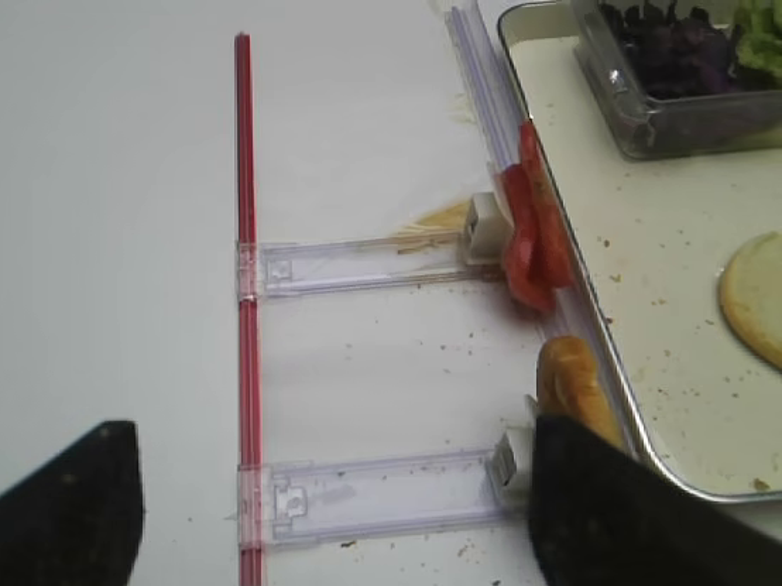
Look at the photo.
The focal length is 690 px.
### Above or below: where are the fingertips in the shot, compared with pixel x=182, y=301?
In the shot, the fingertips are below pixel x=182, y=301.

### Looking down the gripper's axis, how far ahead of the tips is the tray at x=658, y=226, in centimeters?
29.5 centimeters or so.

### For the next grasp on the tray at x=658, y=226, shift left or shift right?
The answer is right.

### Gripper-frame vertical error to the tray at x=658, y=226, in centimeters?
Shift 3.6 centimeters down.

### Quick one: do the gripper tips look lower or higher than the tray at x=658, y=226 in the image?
In the image, the gripper tips appear lower than the tray at x=658, y=226.

